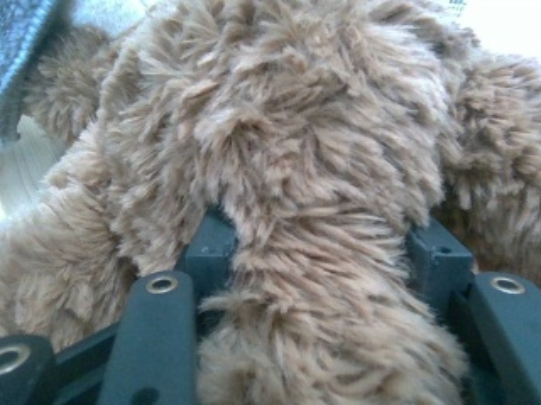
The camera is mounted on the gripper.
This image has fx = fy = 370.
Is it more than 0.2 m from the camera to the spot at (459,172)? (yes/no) no
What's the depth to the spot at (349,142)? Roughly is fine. 0.08 m
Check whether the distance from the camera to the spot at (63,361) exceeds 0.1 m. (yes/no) no
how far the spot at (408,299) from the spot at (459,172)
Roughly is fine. 0.04 m
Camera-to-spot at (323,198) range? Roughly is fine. 0.08 m
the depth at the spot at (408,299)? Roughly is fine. 0.07 m
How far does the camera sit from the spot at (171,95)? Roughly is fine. 0.09 m
